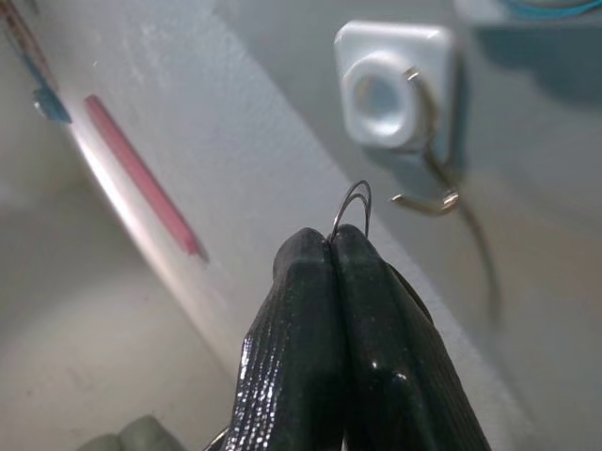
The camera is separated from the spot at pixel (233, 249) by 410 millimeters.
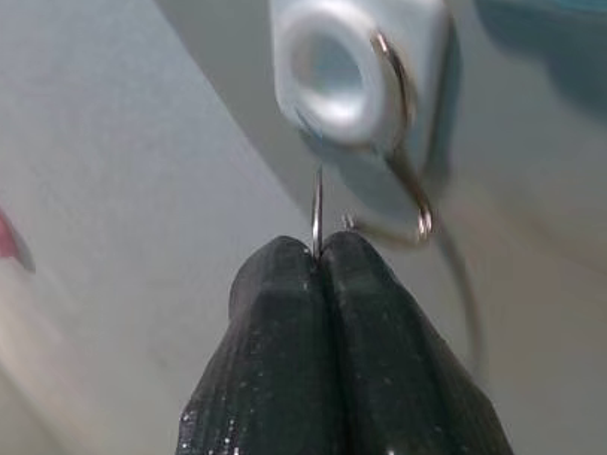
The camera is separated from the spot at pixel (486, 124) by 109 millimeters.
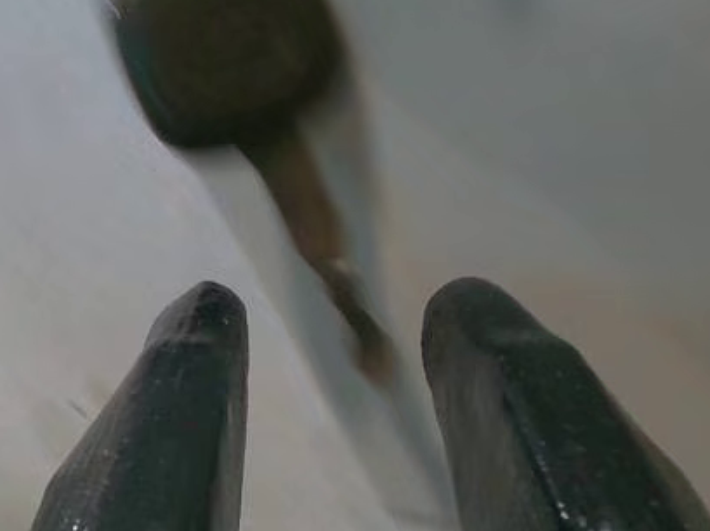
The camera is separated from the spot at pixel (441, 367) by 97 millimeters.
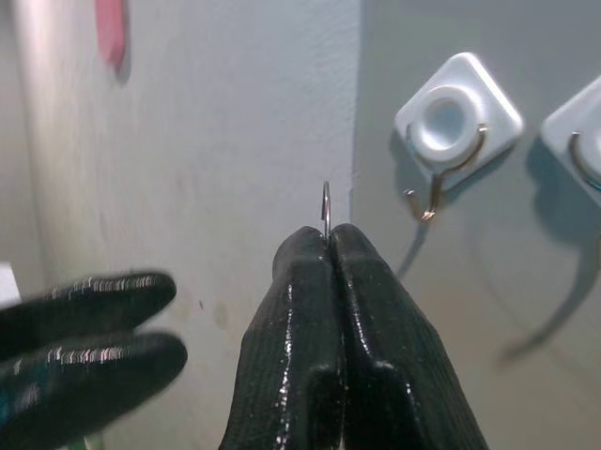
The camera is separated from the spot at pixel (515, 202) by 136 millimeters.
